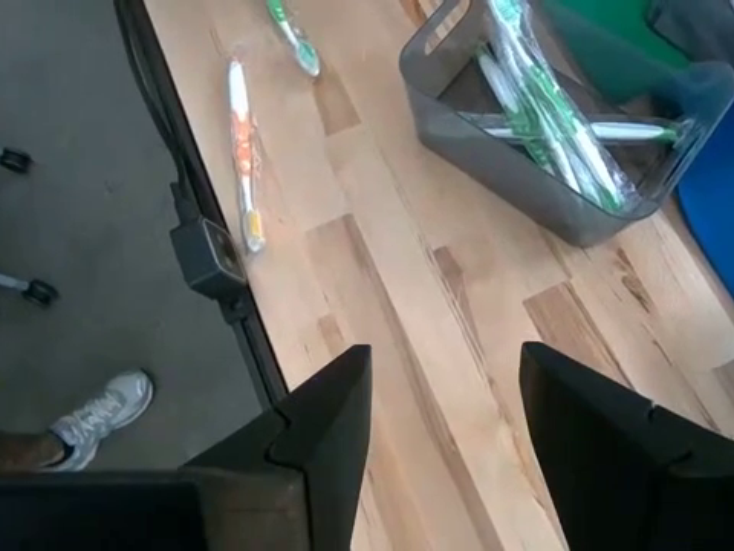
Between point (87, 195) and point (369, 504), the object deeper in the scene is point (87, 195).
Of the two, point (387, 481) and point (61, 61), the one nearest the camera is point (387, 481).
The estimated depth of point (158, 80) from the camera is 45.1cm.
The depth of point (687, 410) is 33.0cm.
Straight-line distance, point (61, 61) to point (182, 374): 100.8cm.
